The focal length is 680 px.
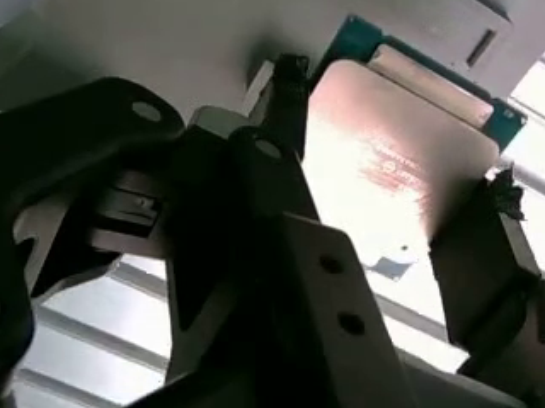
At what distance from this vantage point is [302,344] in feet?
0.243

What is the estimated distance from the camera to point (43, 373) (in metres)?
0.316

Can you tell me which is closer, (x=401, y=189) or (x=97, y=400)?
(x=401, y=189)

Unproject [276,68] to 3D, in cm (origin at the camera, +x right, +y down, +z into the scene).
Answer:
(0.1, -2.8, 14.0)

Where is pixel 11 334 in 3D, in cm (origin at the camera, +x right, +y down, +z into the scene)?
(-2.5, 1.2, 6.6)

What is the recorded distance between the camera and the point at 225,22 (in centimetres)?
21.3

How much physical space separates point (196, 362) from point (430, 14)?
13.7 centimetres

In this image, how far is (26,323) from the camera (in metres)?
0.068

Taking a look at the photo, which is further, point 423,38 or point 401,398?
point 423,38

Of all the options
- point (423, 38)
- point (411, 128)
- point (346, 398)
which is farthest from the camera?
point (423, 38)

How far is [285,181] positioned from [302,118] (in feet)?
0.088

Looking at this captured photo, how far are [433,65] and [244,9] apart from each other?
0.091 metres

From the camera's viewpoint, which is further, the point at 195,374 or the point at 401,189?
the point at 401,189

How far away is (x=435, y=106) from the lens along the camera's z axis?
13.5 centimetres

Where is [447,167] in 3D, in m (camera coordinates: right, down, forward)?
(0.038, -0.008, 0.143)

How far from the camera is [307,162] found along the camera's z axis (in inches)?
5.68

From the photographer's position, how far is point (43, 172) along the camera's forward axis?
8.8cm

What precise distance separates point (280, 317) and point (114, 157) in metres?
0.036

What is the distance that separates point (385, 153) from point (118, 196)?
6.2 centimetres

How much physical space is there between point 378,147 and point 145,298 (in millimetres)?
171

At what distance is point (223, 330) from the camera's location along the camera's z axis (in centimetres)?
9.2

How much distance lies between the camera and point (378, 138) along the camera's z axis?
0.460 ft

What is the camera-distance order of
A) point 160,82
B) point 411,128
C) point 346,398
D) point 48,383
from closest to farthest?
1. point 346,398
2. point 411,128
3. point 160,82
4. point 48,383
